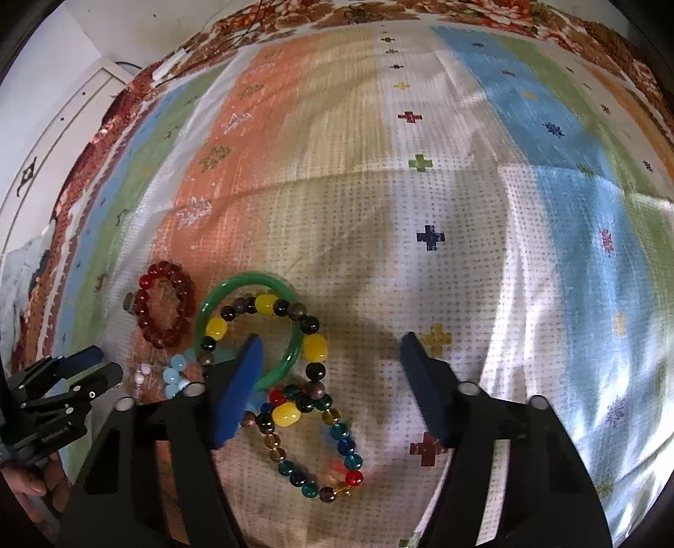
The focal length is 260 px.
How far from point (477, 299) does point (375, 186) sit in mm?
93

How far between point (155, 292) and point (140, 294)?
1.7 cm

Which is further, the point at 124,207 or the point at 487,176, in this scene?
the point at 124,207

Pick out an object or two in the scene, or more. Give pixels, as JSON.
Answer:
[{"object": "black-and-yellow bead bracelet", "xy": [265, 304]}, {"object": "glossy green bangle", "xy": [249, 282]}, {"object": "multicoloured bead bracelet", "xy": [319, 447]}]

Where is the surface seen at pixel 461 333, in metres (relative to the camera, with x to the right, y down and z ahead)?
(0.063, 0.029, 0.117)

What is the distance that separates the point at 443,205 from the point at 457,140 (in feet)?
0.218

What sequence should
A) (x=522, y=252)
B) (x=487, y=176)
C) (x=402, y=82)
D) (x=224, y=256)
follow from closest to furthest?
(x=522, y=252) < (x=487, y=176) < (x=224, y=256) < (x=402, y=82)

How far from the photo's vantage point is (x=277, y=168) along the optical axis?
0.626 feet

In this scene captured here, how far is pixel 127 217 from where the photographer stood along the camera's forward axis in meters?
0.235

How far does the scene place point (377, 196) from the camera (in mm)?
157

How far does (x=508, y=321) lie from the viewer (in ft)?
0.369

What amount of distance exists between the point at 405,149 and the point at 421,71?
0.471ft

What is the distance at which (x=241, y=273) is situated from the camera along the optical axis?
0.163 m

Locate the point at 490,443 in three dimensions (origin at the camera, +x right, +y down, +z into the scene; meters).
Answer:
(0.040, 0.044, 0.048)

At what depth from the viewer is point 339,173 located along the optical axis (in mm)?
172

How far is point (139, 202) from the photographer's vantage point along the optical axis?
237 mm

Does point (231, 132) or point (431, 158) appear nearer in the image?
point (431, 158)

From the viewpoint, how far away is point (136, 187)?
0.257 m
